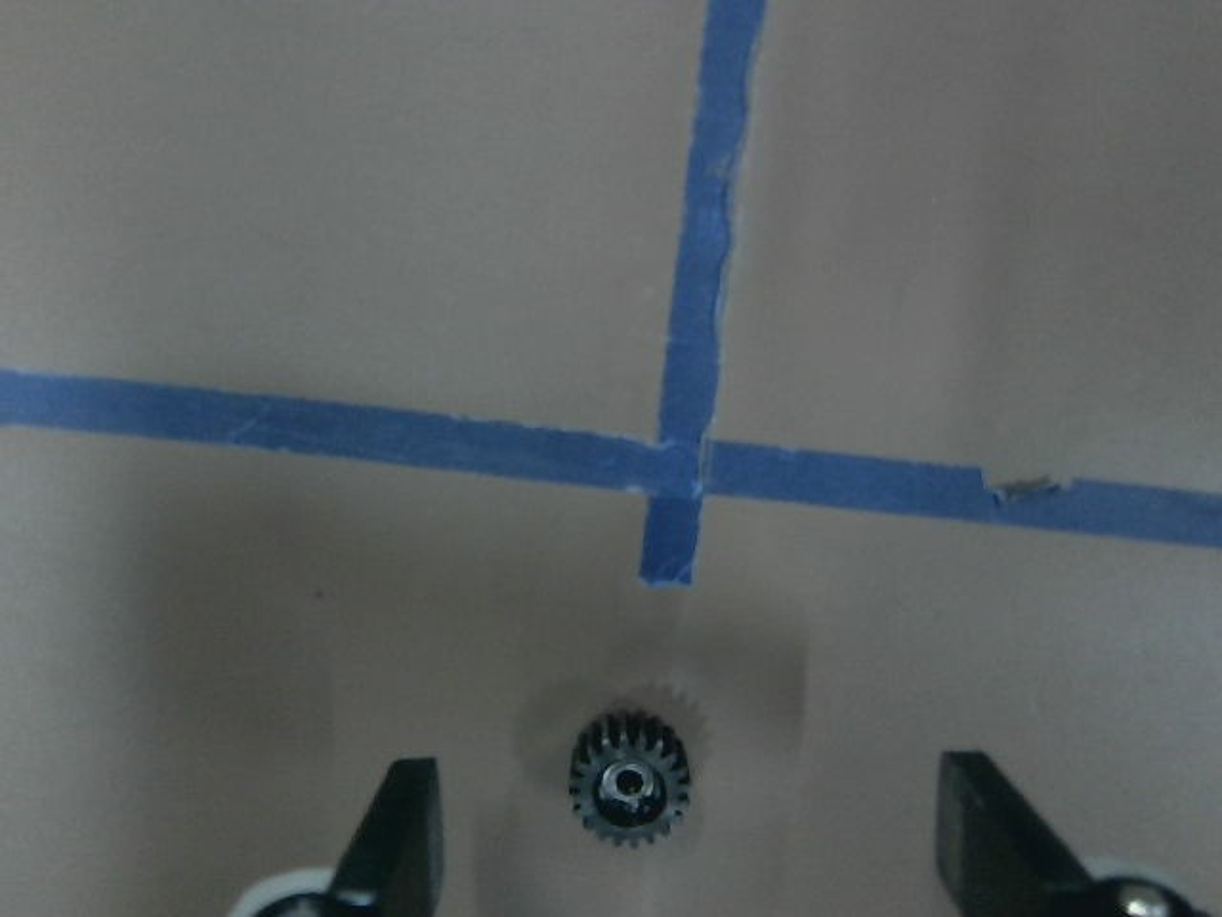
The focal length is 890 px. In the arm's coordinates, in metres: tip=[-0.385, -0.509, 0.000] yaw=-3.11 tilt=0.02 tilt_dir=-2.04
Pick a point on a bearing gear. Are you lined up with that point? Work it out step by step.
Bearing gear: at (631, 778)
Where the gripper would land: (684, 775)
Gap right in the picture ≈ -0.009 m
Gap up in the picture ≈ -0.001 m
Picture right, in the arm's axes = (cos(yaw), sin(yaw)) = (cos(-3.11), sin(-3.11)) = (-1.000, -0.032)
Picture up, in the arm's axes = (-sin(yaw), cos(yaw)) = (0.032, -1.000)
Move = gap right × picture right + gap up × picture up = -0.009 × (-1.000, -0.032) + (-0.001) × (0.032, -1.000) = (0.009, 0.001) m
New position = tip + move = (-0.385, -0.509) + (0.009, 0.001) = (-0.376, -0.508) m
Distance to move = √(0.009² + 0.001²) = 0.009 m
Lined up (within 0.02 m)? 0.009 < 0.02, so yes
